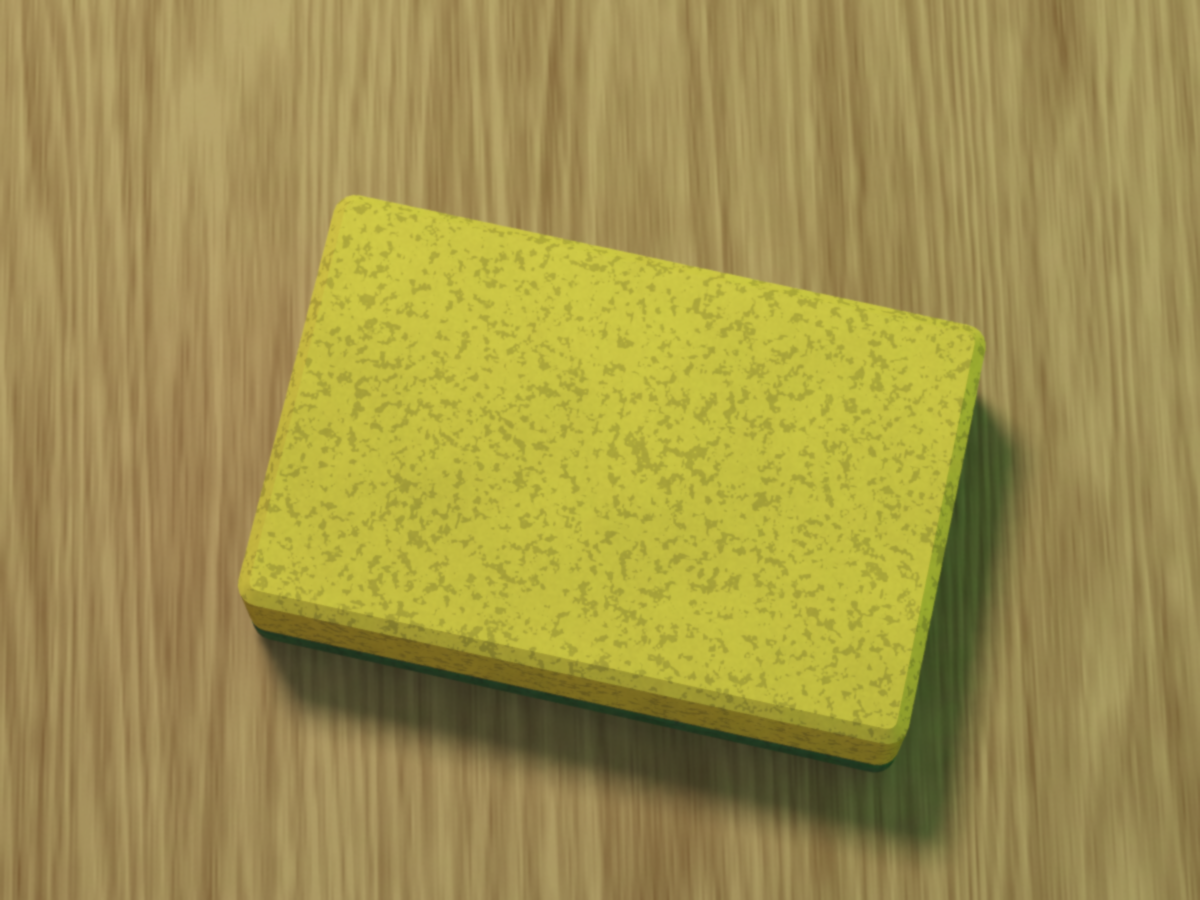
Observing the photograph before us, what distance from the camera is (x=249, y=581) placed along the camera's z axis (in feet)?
1.82

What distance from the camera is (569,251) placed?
570mm

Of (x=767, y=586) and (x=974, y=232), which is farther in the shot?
(x=974, y=232)

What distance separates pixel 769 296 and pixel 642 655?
62mm

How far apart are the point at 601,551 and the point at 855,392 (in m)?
0.05

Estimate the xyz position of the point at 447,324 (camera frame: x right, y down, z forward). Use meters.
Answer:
(-0.024, -0.020, 0.567)

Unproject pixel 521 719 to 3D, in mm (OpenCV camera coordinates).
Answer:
(-13, 44, 578)

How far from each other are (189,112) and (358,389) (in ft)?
0.23

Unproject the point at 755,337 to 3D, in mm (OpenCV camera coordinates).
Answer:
(25, -18, 566)

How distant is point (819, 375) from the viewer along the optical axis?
56.4 centimetres

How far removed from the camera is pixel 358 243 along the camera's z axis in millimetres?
570

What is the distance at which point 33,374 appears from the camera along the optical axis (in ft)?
1.95

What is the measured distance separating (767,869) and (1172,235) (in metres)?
0.13

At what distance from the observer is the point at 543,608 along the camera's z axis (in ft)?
1.82

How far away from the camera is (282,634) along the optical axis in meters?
0.58

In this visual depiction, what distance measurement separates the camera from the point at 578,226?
600mm

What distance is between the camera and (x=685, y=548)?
55.7 centimetres

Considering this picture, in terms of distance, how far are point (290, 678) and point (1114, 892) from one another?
5.43 inches

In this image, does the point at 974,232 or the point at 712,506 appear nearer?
the point at 712,506
